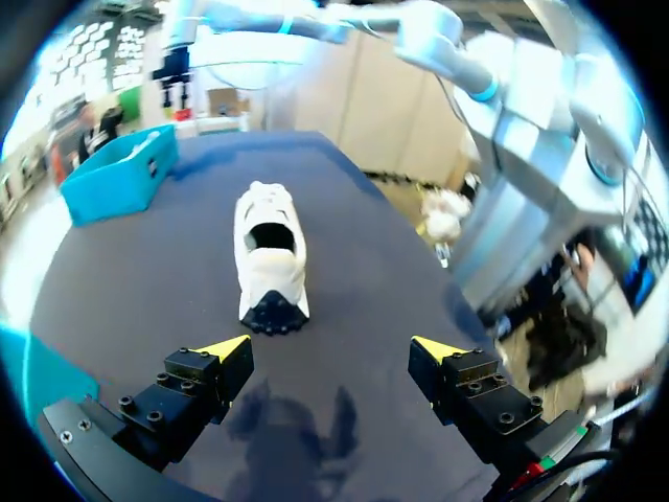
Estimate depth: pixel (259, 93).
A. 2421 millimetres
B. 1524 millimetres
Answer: B
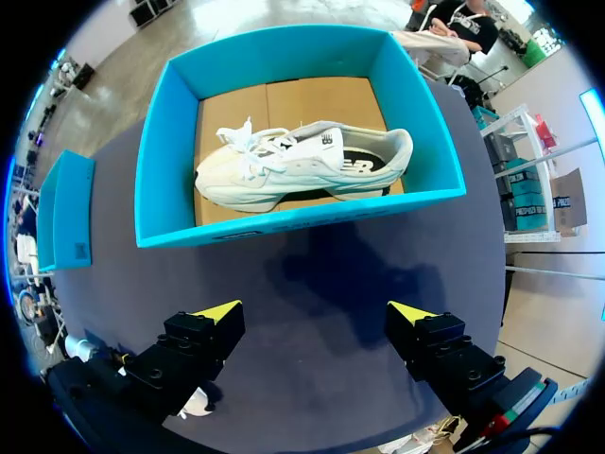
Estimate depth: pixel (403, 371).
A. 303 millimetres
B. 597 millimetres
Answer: A
